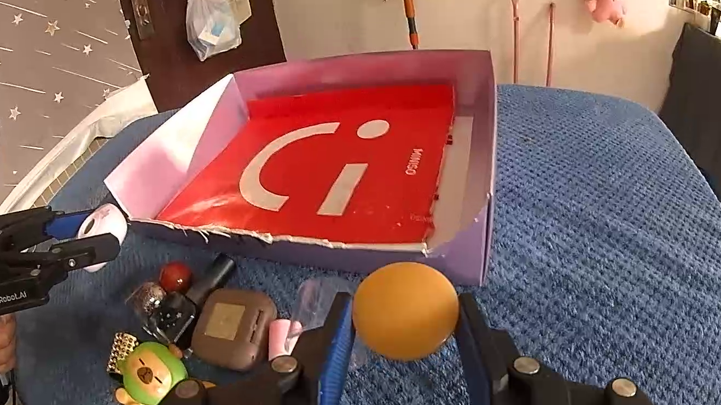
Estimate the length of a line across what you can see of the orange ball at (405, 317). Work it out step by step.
Real span ≈ 3.5 cm
Edge pixels: (405, 262), (405, 361)
Span in the image = 361 - 262 = 99 px
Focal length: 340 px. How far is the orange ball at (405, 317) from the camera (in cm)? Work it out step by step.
Depth = focal length × real span / span in the image = 340 × 3.5 / 99 = 12.0 cm
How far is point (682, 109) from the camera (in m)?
1.000
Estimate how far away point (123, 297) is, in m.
0.200
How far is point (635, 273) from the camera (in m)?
0.173
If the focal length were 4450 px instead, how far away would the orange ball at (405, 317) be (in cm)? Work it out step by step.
Depth = focal length × real span / span in the image = 4450 × 3.5 / 99 = 157.3 cm
